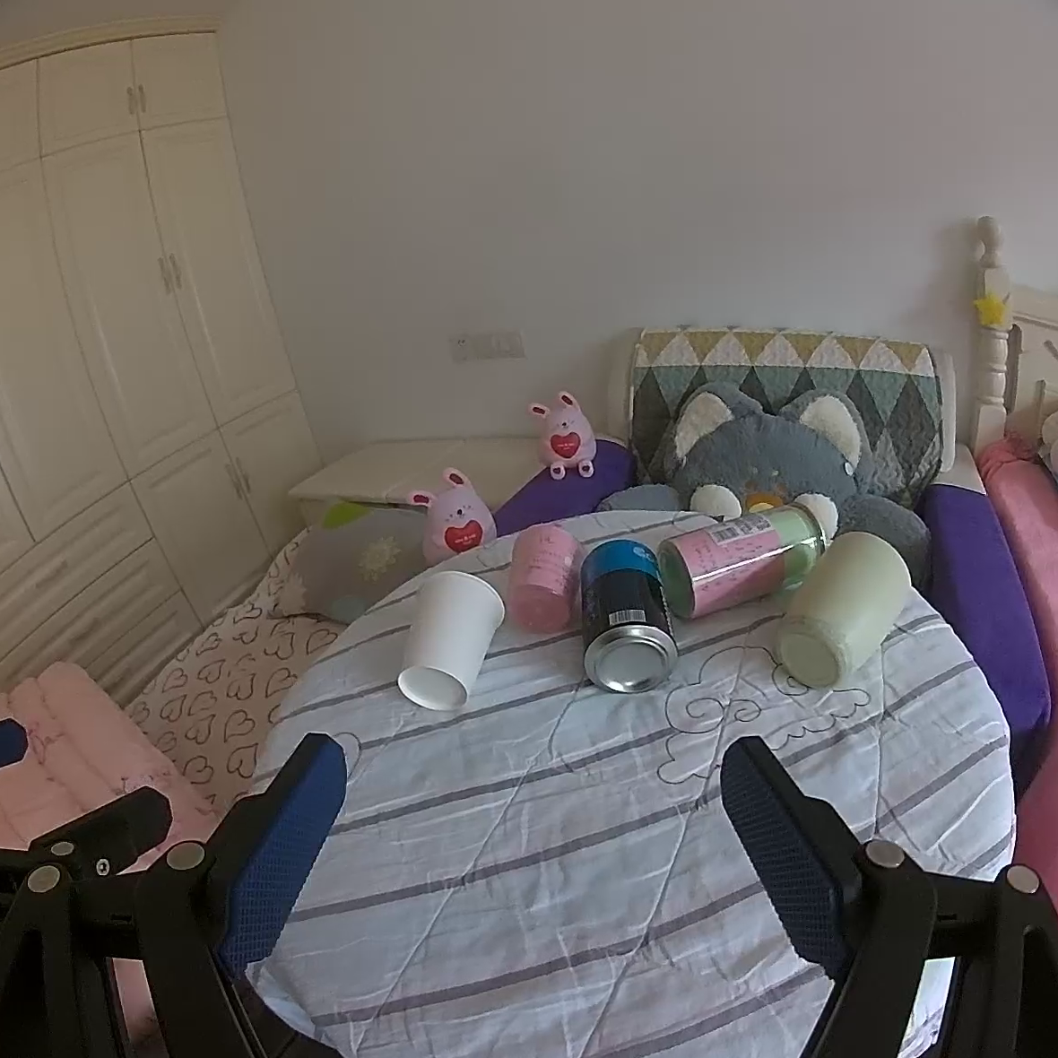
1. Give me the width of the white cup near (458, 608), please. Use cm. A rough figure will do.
6
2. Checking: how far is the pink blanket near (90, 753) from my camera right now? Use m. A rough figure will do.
0.74
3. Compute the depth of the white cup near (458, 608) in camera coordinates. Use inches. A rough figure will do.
16
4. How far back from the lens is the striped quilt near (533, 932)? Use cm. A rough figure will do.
25
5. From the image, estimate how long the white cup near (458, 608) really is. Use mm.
104
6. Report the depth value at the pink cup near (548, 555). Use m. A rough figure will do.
0.45
